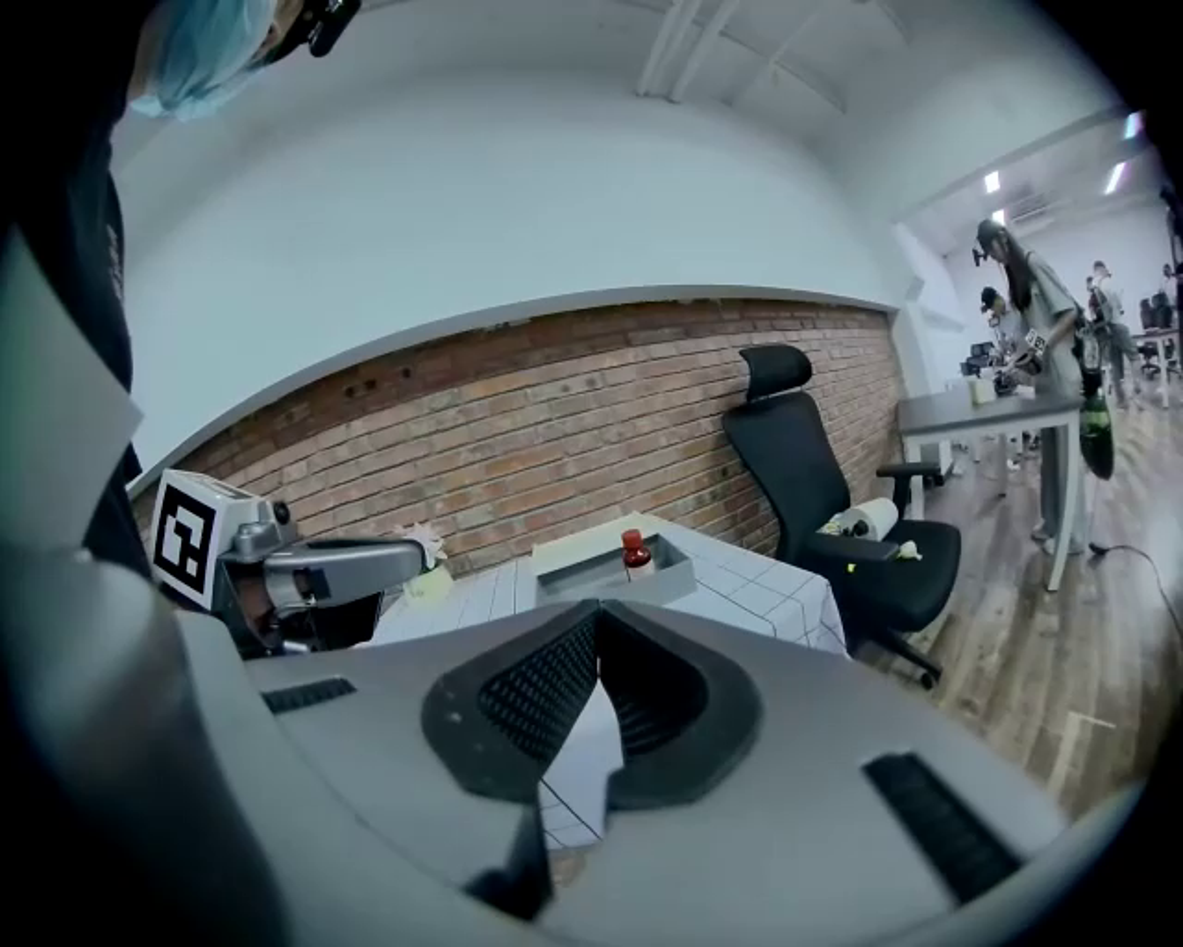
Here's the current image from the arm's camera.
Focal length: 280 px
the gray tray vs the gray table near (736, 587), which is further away the gray tray
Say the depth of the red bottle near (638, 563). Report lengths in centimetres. 41 cm
